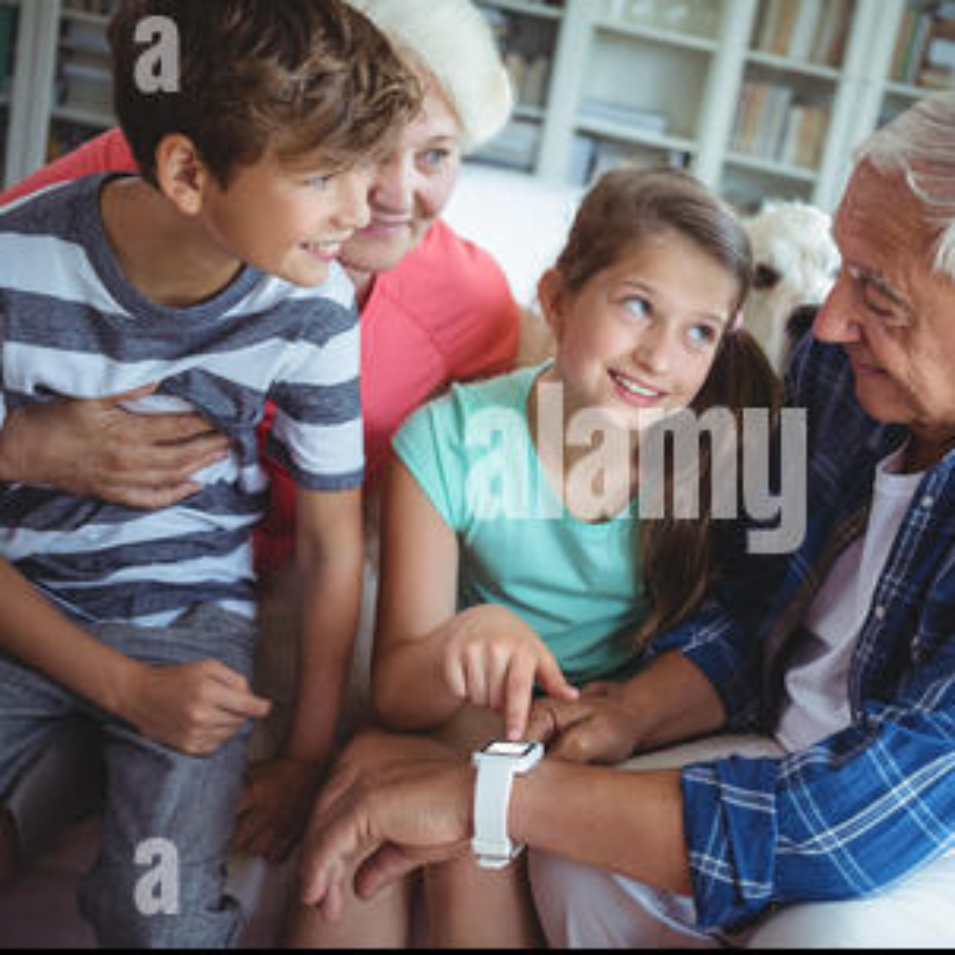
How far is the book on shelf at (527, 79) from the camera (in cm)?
395.4
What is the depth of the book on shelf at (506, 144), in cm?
400.0
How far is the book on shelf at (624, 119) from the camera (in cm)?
397.7
